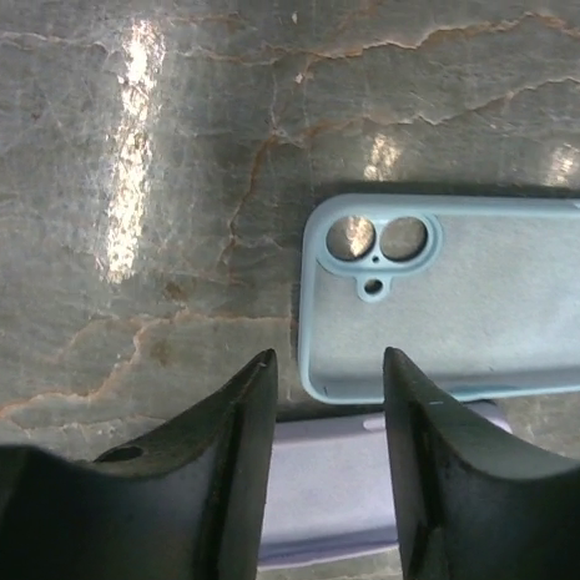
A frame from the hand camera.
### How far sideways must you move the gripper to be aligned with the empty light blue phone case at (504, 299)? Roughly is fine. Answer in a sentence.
In the left-right direction, the empty light blue phone case at (504, 299) is displaced from the claw by 6 cm right.

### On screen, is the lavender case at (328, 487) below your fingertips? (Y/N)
Y.

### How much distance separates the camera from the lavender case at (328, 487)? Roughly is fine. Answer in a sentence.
The range from the camera to the lavender case at (328, 487) is 21 cm.

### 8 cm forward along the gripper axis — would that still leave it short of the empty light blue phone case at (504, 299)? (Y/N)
N.

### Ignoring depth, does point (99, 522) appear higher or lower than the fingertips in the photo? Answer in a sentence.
Point (99, 522) is lower in the photo.

